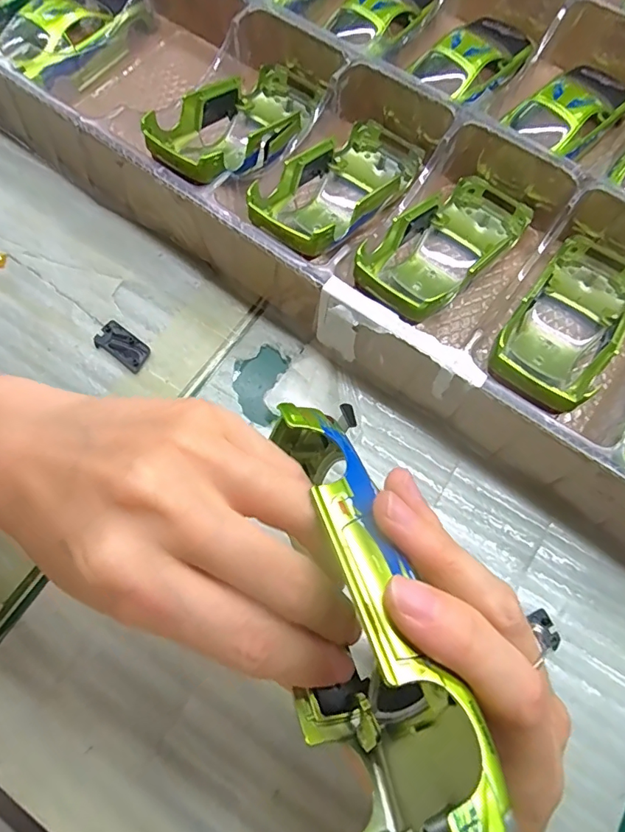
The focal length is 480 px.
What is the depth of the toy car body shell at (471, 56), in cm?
33.0
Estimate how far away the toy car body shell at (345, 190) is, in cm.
29.5
